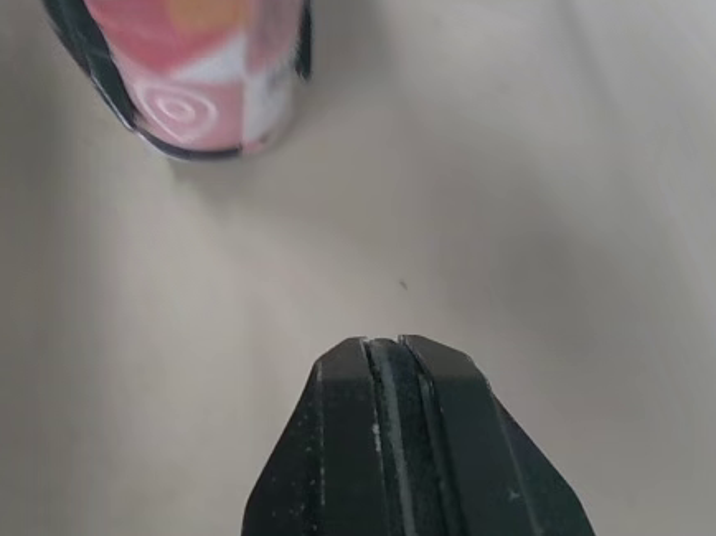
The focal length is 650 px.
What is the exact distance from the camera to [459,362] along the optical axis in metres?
0.079

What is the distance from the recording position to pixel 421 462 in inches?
2.55

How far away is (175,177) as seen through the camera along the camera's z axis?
244mm

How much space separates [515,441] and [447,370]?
0.011 meters

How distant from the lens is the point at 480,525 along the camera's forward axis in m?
0.058

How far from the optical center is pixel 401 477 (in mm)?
63

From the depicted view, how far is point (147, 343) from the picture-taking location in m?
0.217

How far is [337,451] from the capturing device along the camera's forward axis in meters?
0.065

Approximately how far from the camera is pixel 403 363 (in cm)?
7.8

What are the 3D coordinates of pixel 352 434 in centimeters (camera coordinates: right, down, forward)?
(-0.1, 1.7, 6.7)

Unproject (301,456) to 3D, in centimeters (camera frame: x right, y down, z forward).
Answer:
(-0.6, 2.0, 6.9)

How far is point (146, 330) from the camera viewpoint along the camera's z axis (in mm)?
219

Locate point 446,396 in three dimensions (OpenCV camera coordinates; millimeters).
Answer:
(10, 14, 71)
